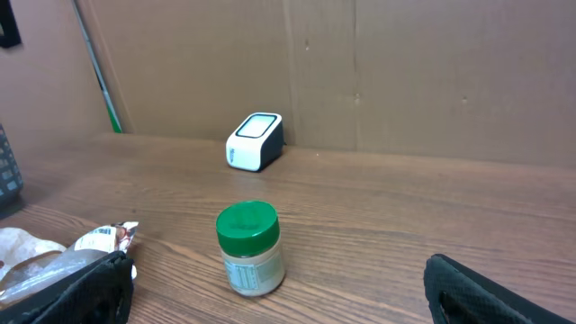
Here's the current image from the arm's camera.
distance left right from fingers to the green-lidded jar located at <247, 221>? [cm] Positive means right. -4.1
which way to nudge the arm for the white label located at <99, 239>, left or right left
How far forward is the green-lidded jar located at <247, 221>, measured from the fingertips along where the gripper points? [cm] 17.8
Approach-axis distance from fingertips to the white label located at <99, 239>, please. [cm] 20.1
